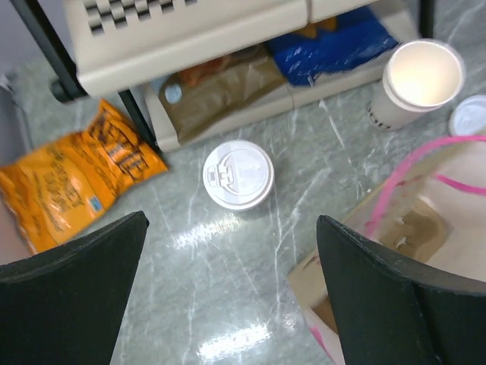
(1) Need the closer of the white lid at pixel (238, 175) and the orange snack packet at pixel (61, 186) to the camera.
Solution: The white lid
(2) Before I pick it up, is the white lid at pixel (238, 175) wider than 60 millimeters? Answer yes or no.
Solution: Yes
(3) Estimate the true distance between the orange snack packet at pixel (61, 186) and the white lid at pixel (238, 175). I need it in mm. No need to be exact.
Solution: 315 millimeters
